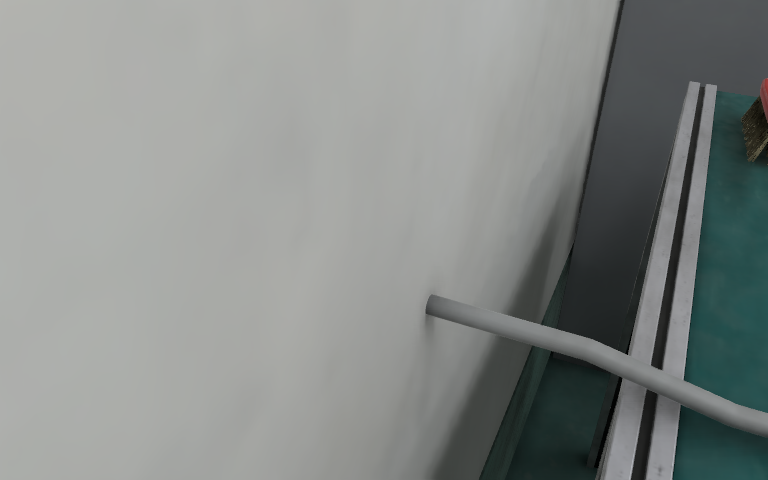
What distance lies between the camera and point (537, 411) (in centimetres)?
161.3

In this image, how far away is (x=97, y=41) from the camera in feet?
0.57

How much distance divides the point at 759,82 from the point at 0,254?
138.4 centimetres

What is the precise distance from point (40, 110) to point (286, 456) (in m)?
0.23

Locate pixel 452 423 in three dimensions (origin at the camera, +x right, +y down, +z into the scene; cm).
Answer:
(7.3, 19.5, 75.6)

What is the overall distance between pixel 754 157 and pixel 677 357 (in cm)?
42.9

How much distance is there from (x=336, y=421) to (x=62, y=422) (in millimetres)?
227

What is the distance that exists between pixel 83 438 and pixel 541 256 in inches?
39.15

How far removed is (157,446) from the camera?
0.24 metres

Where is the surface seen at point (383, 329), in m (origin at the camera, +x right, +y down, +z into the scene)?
(0.000, 0.056, 0.447)

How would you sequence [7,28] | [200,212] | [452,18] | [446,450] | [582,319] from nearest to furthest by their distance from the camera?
[7,28]
[200,212]
[452,18]
[446,450]
[582,319]

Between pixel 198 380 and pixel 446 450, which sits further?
pixel 446 450

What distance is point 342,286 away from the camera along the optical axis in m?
0.36

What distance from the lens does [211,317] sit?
9.97 inches

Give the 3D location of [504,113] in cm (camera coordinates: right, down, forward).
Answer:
(10.6, -11.1, 62.3)

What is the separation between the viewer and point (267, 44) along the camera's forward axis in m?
0.24

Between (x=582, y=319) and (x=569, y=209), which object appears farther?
(x=582, y=319)

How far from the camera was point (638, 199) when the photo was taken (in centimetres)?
147.8

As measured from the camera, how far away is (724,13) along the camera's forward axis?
4.099ft

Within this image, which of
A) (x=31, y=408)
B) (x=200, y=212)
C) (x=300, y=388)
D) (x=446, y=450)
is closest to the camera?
(x=31, y=408)

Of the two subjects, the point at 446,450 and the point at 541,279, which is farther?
the point at 541,279

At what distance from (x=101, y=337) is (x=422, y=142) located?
0.27 meters

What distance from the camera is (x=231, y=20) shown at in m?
0.22
